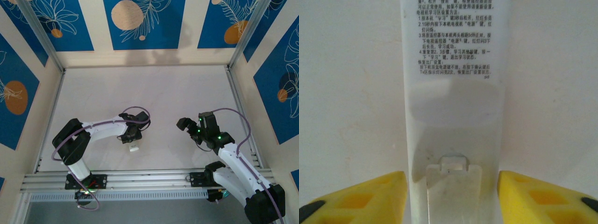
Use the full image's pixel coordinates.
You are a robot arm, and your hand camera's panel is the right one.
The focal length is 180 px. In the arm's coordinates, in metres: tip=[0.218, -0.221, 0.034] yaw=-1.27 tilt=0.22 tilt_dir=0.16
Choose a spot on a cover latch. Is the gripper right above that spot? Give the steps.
Cover latch: at (453, 163)
Where the gripper would land: (452, 180)
Error right in the picture ≈ 0.000 m
Error up in the picture ≈ 0.011 m
Picture right, in the arm's axes = (cos(yaw), sin(yaw)) = (cos(-1.27), sin(-1.27)) = (0.296, -0.955)
Picture up, in the arm's axes = (-sin(yaw), cos(yaw)) = (0.955, 0.296)
Move = error right * picture right + error up * picture up = 0.000 * (0.296, -0.955) + 0.011 * (0.955, 0.296) = (0.011, 0.003) m
Goal = tip + move = (0.218, -0.221) + (0.011, 0.003) = (0.229, -0.218) m
Length of the move = sqrt(0.011^2 + 0.003^2) = 0.011 m
Lined up (within 0.02 m)? 0.011 < 0.02, so yes
